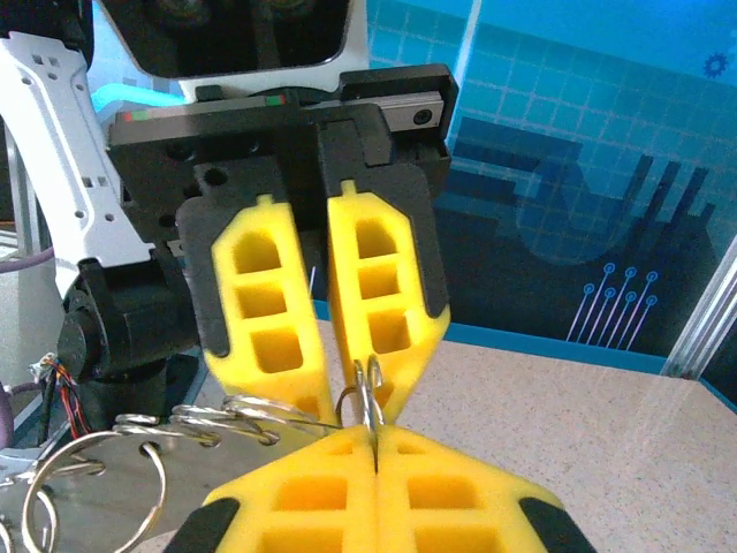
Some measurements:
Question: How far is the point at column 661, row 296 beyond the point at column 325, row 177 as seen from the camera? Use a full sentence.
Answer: The camera's distance to the point at column 661, row 296 is greater than its distance to the point at column 325, row 177 by 60.1 centimeters.

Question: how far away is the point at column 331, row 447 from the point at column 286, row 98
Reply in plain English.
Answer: Straight-line distance, the point at column 286, row 98 to the point at column 331, row 447: 9.6 centimeters.

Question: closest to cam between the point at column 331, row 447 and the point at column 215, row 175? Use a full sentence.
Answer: In the depth comparison of the point at column 331, row 447 and the point at column 215, row 175, the closer one is the point at column 331, row 447.

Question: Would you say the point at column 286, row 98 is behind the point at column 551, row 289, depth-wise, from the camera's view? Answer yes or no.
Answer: No

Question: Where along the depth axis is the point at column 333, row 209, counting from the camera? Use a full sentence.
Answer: The point at column 333, row 209 sits 11.0 centimeters from the camera.

